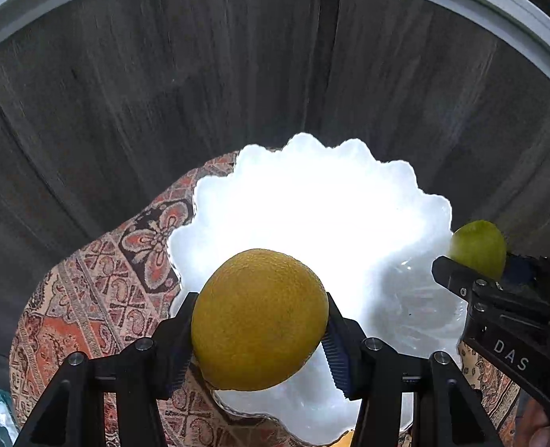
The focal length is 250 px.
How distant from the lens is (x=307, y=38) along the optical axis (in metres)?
0.32

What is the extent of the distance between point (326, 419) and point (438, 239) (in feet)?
0.68

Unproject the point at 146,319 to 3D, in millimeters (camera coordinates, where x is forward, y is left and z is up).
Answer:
(200, 123, -93)

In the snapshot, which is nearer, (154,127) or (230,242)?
(230,242)

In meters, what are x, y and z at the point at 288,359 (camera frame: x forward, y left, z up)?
(0.077, -0.005, -0.048)

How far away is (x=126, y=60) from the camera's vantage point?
0.589 ft

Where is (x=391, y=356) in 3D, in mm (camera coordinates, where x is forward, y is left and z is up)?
(67, -40, -44)

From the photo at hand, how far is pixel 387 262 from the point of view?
0.25 meters

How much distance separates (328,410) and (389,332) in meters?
0.10

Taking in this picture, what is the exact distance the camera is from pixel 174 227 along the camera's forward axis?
0.26 m

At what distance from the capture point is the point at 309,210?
0.815ft

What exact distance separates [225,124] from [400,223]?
278mm

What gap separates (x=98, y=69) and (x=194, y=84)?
5.00 inches

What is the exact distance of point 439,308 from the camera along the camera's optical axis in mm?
192

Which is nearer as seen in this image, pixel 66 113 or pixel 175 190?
pixel 66 113

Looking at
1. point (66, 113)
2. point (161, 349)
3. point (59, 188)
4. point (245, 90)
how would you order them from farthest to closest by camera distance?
point (245, 90) → point (59, 188) → point (66, 113) → point (161, 349)

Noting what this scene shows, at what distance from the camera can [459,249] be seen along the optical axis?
131 mm

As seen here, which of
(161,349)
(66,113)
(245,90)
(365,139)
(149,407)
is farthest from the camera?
(365,139)

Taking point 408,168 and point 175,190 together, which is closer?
point 408,168

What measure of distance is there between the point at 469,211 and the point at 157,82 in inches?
17.76

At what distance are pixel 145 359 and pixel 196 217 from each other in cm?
15.4

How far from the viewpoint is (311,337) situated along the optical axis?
0.08 m

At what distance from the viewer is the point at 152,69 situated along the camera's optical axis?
8.23 inches
